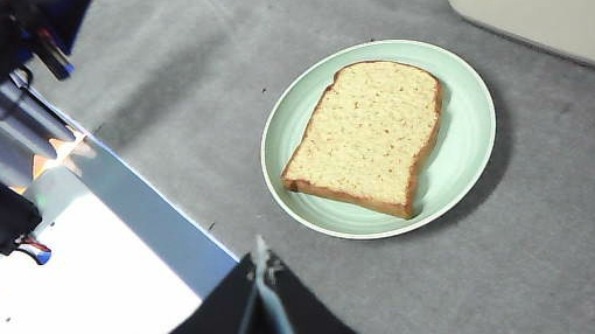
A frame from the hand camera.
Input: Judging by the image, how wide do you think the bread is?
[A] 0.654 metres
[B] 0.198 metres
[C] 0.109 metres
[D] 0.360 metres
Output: C
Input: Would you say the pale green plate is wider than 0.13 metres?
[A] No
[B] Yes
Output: B
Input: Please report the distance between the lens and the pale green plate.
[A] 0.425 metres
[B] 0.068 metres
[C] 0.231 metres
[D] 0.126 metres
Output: A
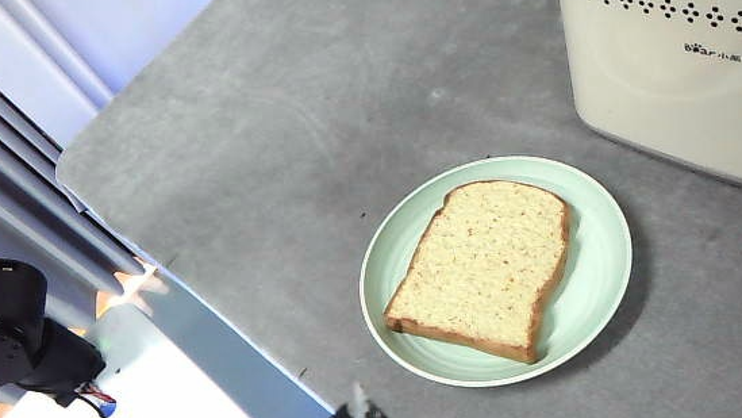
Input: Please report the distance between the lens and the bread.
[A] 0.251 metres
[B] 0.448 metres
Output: B
